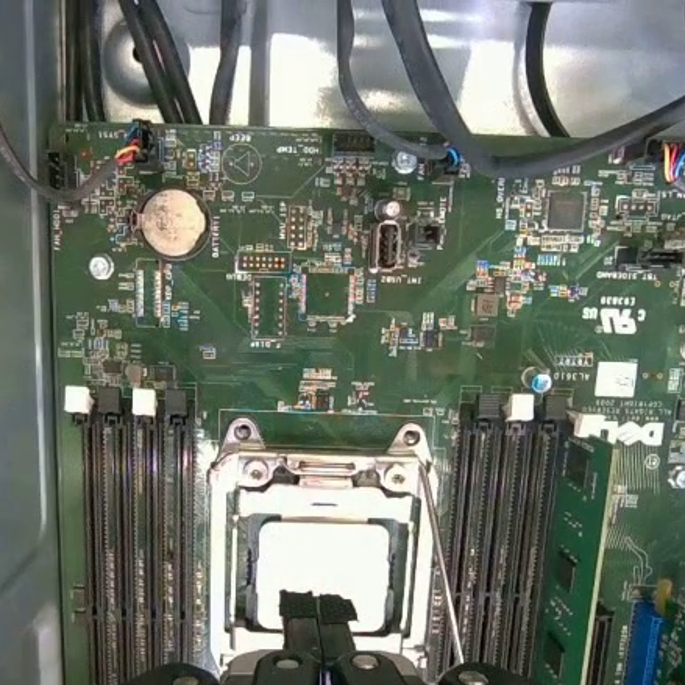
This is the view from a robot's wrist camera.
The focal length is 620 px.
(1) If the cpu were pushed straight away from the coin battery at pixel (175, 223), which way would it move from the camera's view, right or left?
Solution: right
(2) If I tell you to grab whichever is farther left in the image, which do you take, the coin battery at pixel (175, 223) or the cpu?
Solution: the coin battery
